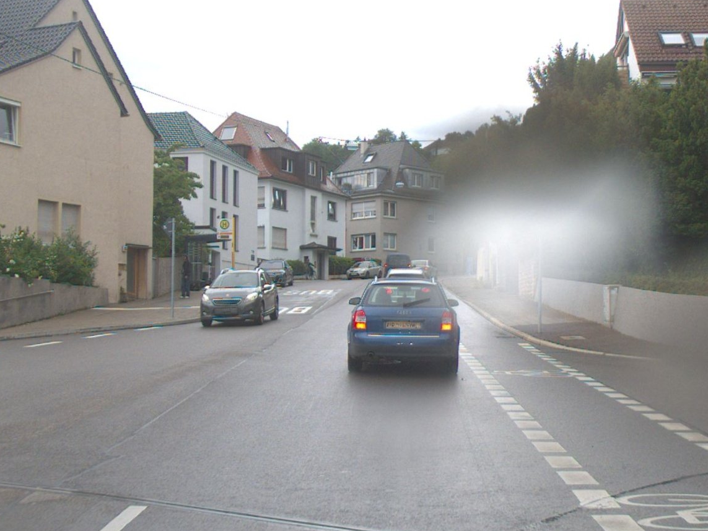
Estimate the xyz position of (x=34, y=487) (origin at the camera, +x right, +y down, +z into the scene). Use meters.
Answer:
(-2.30, 1.53, 7.40)

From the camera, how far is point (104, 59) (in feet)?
137

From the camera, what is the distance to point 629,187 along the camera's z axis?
76.2 ft

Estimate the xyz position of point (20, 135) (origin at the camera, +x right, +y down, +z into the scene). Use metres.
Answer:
(-11.24, -4.18, 34.62)

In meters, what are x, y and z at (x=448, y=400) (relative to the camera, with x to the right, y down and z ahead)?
(1.16, 1.58, 12.24)

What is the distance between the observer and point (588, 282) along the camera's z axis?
97.4ft

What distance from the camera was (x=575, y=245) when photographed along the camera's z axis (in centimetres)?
3170

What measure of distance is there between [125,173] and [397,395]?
32056 mm

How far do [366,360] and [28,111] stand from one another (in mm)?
23936

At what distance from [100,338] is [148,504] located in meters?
18.9

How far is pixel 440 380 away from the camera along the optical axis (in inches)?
577

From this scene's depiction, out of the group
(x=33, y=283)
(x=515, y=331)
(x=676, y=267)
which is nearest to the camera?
(x=676, y=267)

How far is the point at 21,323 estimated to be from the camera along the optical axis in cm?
3036

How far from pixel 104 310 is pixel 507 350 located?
65.5ft

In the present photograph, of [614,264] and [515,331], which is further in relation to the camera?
[614,264]

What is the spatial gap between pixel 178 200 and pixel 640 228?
3125cm

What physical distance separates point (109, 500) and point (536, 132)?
102 ft

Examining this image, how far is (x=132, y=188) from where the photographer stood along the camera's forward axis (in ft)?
142

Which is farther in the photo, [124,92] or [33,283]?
[124,92]

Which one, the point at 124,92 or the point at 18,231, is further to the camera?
the point at 124,92

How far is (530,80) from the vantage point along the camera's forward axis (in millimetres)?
37070

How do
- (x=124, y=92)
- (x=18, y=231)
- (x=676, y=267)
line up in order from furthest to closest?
(x=124, y=92) > (x=18, y=231) > (x=676, y=267)

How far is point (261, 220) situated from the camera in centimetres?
8004
